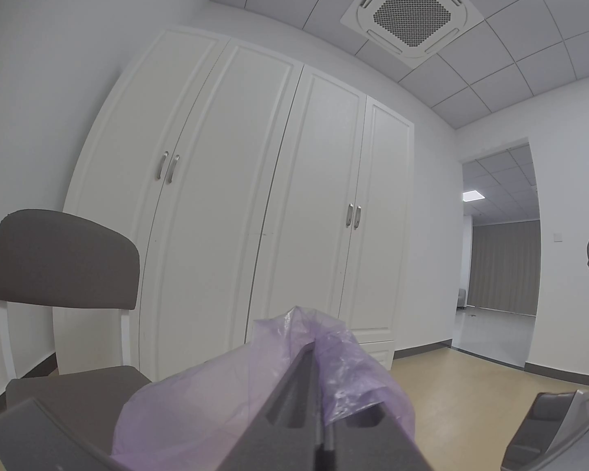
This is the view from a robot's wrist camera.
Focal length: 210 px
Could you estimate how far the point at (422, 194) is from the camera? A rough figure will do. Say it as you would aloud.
one hundred eighty-nine centimetres
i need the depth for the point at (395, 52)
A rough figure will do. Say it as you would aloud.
one hundred forty-nine centimetres
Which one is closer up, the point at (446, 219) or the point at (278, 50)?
the point at (278, 50)
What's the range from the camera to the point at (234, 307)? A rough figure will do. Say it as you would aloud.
seventy-seven centimetres
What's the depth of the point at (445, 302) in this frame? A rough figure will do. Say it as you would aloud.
one hundred ninety-five centimetres
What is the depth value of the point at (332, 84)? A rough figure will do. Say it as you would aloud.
ninety-seven centimetres
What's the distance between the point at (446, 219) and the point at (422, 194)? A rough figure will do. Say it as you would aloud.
fifty centimetres
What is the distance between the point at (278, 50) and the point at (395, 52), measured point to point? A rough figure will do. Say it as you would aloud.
one hundred thirteen centimetres
